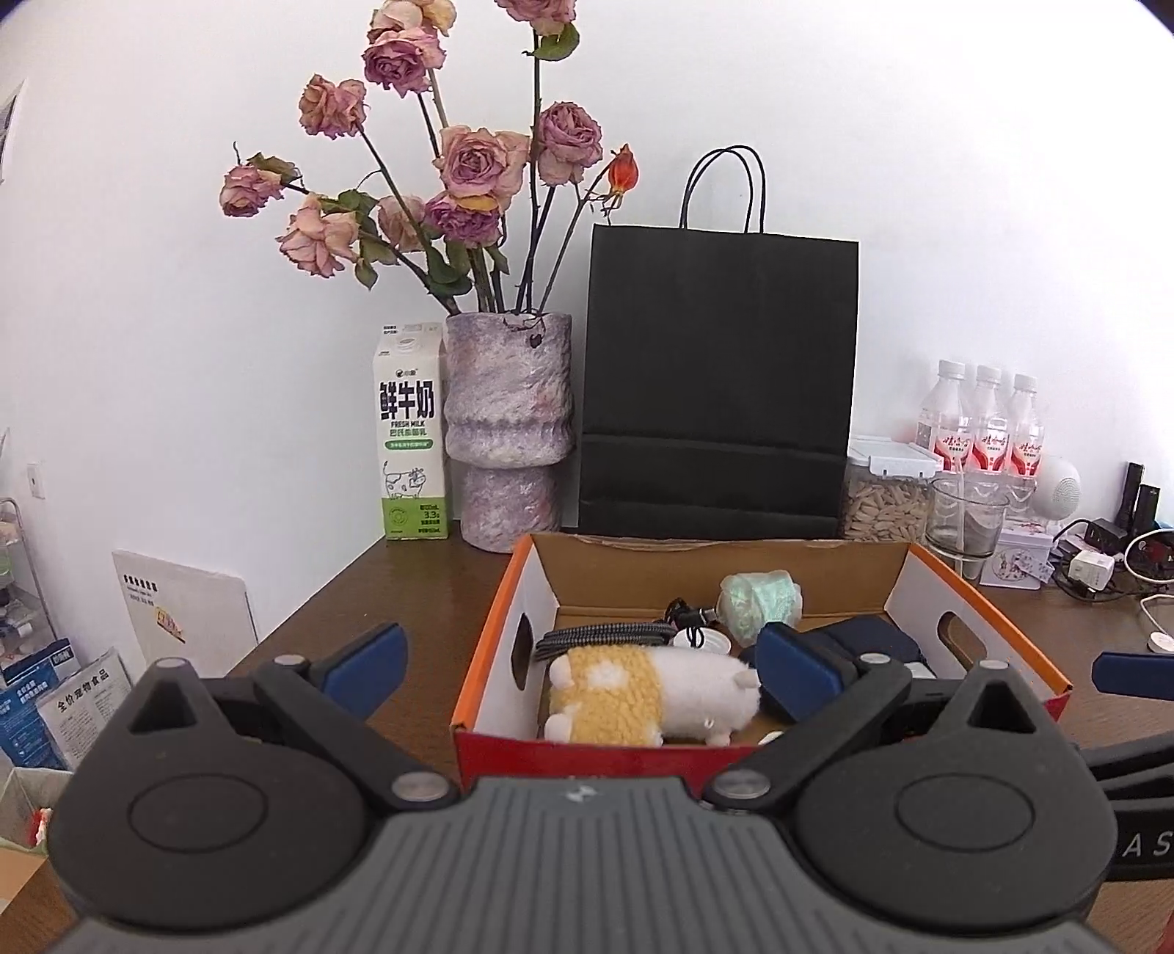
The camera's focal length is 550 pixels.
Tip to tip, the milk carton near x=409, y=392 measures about 23.3 centimeters.
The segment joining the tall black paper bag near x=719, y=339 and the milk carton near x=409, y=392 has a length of 31.3 centimeters.
